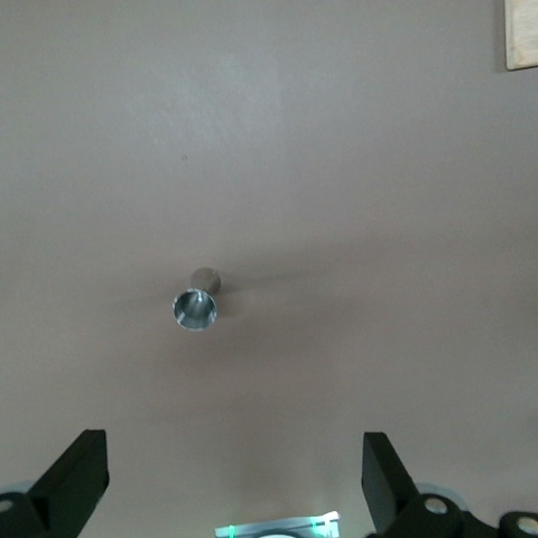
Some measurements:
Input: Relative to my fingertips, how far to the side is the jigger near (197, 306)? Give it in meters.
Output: left: 0.066
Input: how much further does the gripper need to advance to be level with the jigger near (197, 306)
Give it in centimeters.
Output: 32.6
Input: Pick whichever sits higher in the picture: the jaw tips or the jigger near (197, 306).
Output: the jigger near (197, 306)
